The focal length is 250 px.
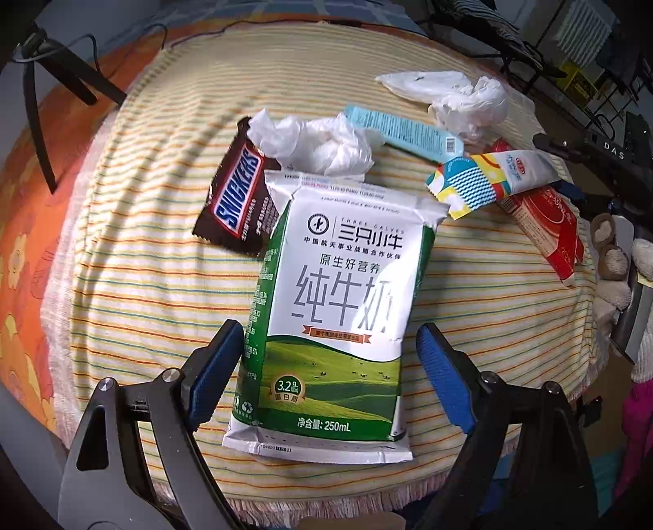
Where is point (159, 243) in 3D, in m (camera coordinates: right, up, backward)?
(-0.102, 0.009, -0.129)

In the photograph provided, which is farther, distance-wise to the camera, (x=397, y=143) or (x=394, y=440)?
(x=397, y=143)

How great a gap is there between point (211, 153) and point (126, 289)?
0.11 m

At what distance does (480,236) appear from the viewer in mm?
165

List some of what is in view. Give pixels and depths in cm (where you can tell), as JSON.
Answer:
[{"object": "black tripod leg", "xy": [74, 78]}, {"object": "light blue packet", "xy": [404, 131], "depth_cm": 17.3}, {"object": "white plastic bag", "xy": [457, 94], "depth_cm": 16.1}, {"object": "striped cloth", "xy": [135, 285], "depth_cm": 11.8}, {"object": "red box", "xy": [547, 224]}, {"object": "flattened green-and-white milk carton", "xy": [339, 310], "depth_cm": 10.4}]

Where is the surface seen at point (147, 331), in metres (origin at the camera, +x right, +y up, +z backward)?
(-0.103, -0.042, -0.113)

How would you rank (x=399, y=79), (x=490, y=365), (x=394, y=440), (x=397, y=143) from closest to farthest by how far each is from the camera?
(x=394, y=440)
(x=490, y=365)
(x=397, y=143)
(x=399, y=79)

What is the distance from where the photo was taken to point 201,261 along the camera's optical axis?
130 millimetres

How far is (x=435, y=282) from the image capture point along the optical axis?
14.7cm

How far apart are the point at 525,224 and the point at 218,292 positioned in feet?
0.79

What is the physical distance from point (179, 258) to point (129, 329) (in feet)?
0.18

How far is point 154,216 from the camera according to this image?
132 mm

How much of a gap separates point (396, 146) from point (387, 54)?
179mm

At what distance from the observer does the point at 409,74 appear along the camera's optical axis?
199 millimetres

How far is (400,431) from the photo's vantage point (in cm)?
9.4

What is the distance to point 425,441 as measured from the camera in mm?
116

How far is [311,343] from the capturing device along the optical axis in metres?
0.10

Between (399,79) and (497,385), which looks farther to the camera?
(399,79)
